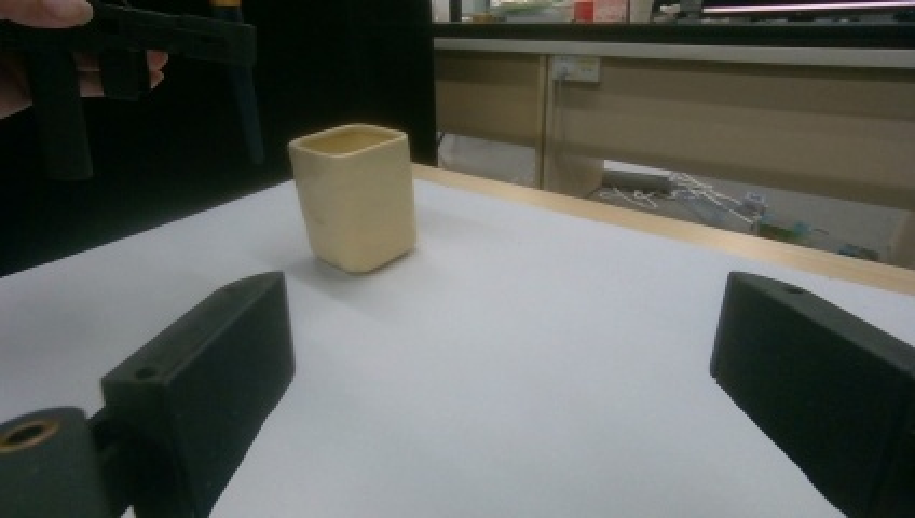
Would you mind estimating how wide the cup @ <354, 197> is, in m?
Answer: 0.097
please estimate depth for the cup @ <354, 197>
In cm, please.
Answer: 37.1
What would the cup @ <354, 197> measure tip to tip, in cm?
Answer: 13.8
